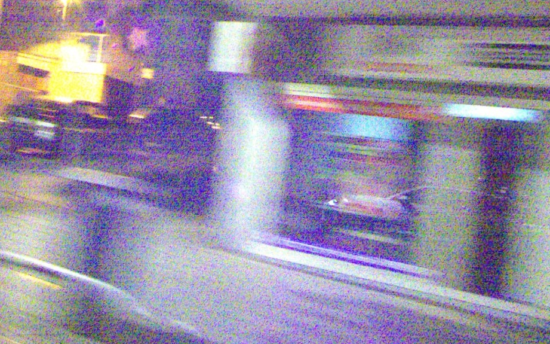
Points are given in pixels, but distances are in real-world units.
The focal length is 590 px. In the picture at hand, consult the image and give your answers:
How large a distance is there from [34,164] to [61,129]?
170 centimetres

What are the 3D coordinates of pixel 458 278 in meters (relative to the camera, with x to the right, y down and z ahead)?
(1.95, 1.10, 7.07)

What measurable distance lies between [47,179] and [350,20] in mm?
6337

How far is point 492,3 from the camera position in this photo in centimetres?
628

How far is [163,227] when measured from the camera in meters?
8.52

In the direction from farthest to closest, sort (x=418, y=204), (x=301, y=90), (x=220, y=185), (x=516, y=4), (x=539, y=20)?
1. (x=220, y=185)
2. (x=418, y=204)
3. (x=301, y=90)
4. (x=539, y=20)
5. (x=516, y=4)

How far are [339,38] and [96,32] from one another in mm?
5047

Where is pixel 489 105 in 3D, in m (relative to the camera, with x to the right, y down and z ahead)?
(2.26, -0.71, 6.88)

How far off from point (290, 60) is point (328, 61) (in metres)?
0.48

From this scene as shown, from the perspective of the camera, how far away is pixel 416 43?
6988 mm

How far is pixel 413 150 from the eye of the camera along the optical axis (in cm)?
1167

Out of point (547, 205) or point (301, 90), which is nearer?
point (547, 205)

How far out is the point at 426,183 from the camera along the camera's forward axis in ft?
38.1

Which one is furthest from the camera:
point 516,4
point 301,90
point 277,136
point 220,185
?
point 220,185

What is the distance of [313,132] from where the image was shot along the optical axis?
10021 mm

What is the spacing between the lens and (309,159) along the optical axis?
10000mm

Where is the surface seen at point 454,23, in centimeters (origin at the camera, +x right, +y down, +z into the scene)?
(196, -161, 699)

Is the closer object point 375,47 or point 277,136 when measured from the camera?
point 375,47

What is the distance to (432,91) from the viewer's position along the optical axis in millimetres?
7047

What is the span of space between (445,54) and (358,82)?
992 mm

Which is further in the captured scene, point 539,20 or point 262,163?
point 262,163

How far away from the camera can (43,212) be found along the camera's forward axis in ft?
26.1

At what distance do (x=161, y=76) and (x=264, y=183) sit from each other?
26.3m
